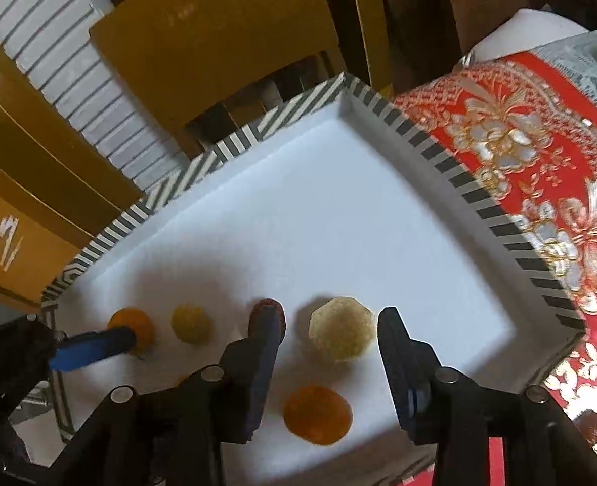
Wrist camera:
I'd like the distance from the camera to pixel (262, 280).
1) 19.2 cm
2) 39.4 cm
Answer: 1)
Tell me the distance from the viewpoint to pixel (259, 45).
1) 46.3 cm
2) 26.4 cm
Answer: 1)
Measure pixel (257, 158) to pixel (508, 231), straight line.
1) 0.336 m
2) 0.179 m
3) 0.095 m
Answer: 2)
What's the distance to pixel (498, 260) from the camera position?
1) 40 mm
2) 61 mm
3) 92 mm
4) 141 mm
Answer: 4)
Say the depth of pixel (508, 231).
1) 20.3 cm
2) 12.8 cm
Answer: 2)
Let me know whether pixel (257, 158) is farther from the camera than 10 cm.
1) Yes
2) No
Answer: 1)
